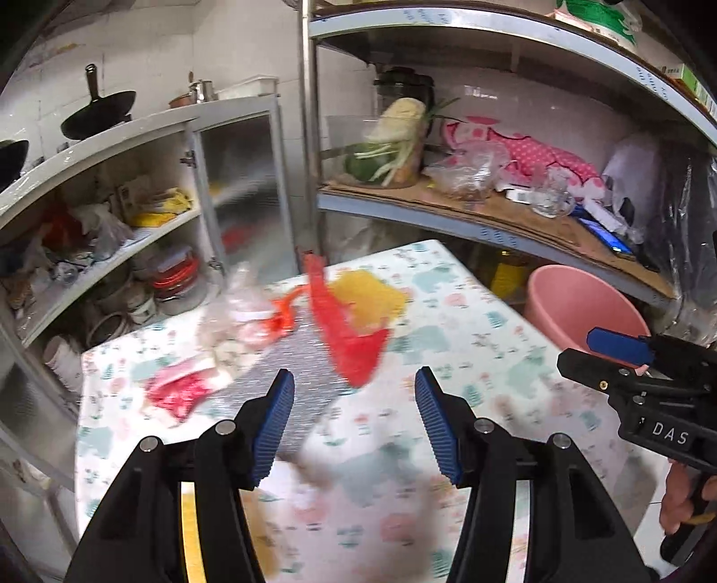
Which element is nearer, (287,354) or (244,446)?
(244,446)

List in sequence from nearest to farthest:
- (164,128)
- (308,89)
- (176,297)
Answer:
(308,89)
(164,128)
(176,297)

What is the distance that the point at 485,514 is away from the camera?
0.142 feet

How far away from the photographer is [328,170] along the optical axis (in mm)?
542

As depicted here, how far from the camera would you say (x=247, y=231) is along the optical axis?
0.76m

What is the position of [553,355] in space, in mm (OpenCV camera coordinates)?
(202, 52, 228)

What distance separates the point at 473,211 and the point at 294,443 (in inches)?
17.55

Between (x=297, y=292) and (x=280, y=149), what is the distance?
1.473 feet

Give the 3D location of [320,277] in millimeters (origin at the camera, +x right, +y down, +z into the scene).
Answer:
(-30, -23, 229)

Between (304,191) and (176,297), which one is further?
(176,297)

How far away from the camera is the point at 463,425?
78mm

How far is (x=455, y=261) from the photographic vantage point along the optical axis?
14.10 inches

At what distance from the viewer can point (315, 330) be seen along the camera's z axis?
0.26 meters

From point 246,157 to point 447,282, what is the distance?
582 millimetres

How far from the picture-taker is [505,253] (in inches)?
26.35

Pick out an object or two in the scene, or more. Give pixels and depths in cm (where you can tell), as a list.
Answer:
- grey patterned cloth [300, 396]
- flower-print table [470, 323]: 28.0 cm
- clear bag [242, 309]
- pink bucket [578, 309]: 35.9 cm
- red plastic wrapper [345, 332]: 20.4 cm
- white cupboard [148, 188]: 84.3 cm

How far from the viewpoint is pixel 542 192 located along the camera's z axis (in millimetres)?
412

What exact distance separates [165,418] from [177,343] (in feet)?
0.30
